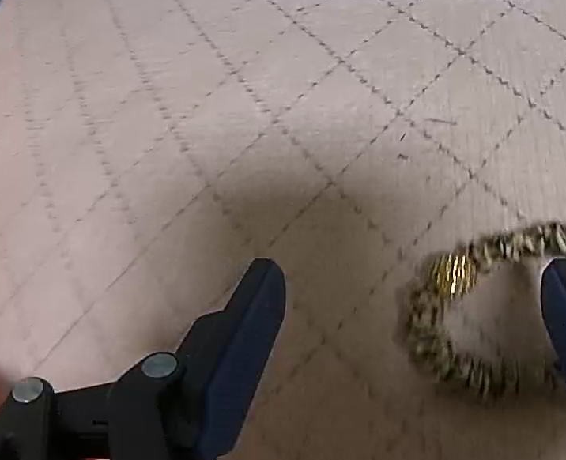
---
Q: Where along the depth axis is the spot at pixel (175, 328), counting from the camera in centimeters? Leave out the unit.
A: 15.8
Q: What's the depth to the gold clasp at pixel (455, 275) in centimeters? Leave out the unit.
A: 12.6
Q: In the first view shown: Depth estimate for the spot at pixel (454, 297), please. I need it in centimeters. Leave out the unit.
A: 12.9
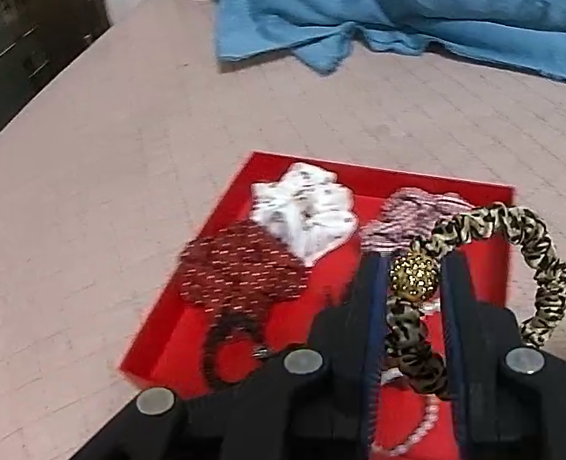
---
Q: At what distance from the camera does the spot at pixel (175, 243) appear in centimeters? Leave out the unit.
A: 43.1
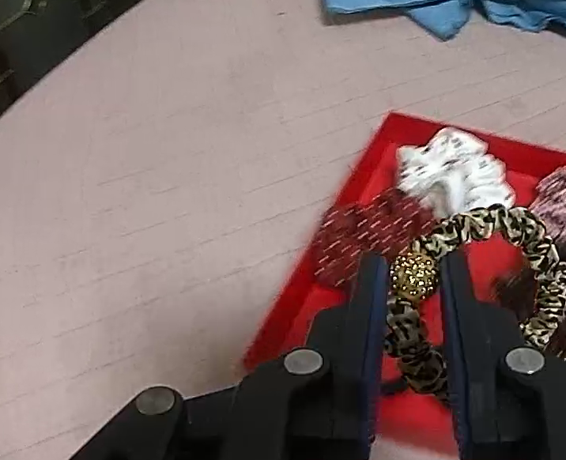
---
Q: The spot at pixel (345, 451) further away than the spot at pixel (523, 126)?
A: no
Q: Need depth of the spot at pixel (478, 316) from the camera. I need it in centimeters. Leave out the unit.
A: 9.0
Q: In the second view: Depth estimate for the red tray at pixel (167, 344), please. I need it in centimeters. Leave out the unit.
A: 35.6
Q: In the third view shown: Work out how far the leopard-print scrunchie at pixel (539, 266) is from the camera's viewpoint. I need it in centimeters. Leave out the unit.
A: 12.1
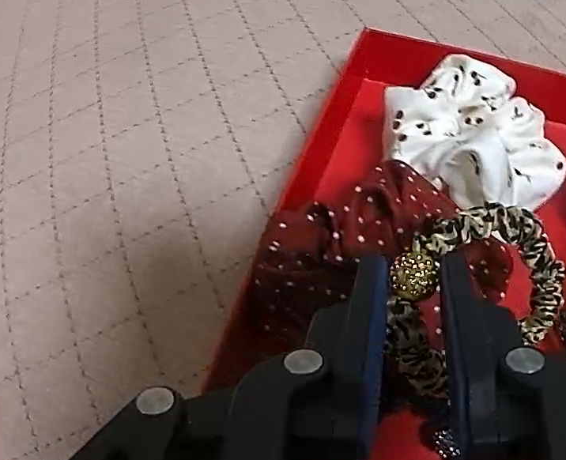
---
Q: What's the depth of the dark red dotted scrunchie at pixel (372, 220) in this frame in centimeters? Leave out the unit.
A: 16.4
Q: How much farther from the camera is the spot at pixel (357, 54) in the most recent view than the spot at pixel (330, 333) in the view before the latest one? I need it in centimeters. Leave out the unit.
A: 12.5
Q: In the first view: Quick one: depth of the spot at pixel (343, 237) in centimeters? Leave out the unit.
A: 15.0
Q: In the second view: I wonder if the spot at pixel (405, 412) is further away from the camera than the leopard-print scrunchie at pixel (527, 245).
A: yes
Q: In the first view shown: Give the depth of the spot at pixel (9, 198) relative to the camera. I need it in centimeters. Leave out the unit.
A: 21.2
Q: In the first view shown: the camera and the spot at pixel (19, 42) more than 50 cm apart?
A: no
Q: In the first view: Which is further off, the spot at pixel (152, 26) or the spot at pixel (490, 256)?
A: spot at pixel (152, 26)
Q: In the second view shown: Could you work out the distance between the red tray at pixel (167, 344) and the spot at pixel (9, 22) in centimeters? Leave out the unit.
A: 95.3
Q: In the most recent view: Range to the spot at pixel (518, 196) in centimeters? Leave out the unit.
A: 17.9
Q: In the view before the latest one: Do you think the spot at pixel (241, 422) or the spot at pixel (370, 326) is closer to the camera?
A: spot at pixel (241, 422)
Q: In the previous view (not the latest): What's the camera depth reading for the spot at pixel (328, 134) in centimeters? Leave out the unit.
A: 41.4
